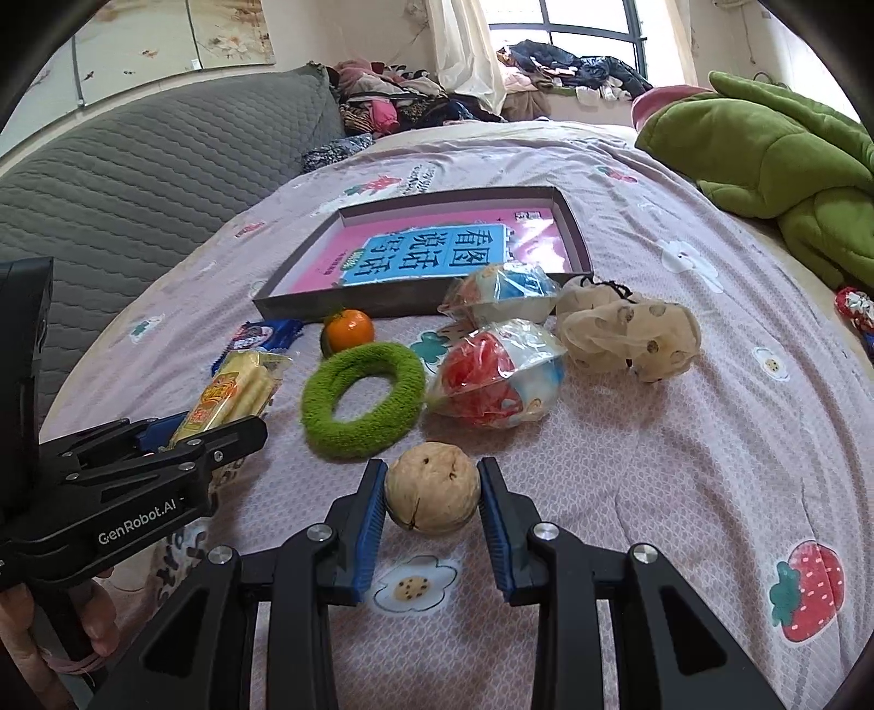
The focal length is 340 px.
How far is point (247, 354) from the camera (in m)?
0.167
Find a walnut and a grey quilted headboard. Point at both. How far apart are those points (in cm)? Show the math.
Walnut: pixel (432, 486), depth ≈ 9.9 cm
Grey quilted headboard: pixel (195, 156), depth ≈ 62.2 cm
Offset in the image plane ≈ 98.1 cm
Depth offset = 62.2 - 9.9 = 52.3 cm
Straight-line distance = √(offset in the image plane² + depth offset²) = √(98.1² + 52.3²) = 111.2 cm
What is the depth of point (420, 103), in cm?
139.9
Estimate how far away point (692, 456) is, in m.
0.128
